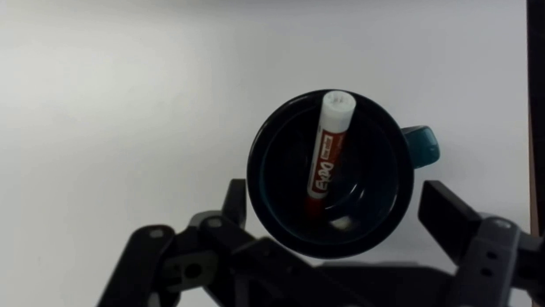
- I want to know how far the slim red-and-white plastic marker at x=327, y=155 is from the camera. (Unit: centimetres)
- 18.7 cm.
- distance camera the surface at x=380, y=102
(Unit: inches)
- 11.2 in.
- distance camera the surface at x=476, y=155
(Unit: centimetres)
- 28.4 cm.
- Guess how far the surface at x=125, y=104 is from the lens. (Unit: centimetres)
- 29.1 cm.
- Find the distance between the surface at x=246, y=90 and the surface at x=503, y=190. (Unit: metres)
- 0.240 m.
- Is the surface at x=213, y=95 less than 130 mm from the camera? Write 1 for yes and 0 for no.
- 0
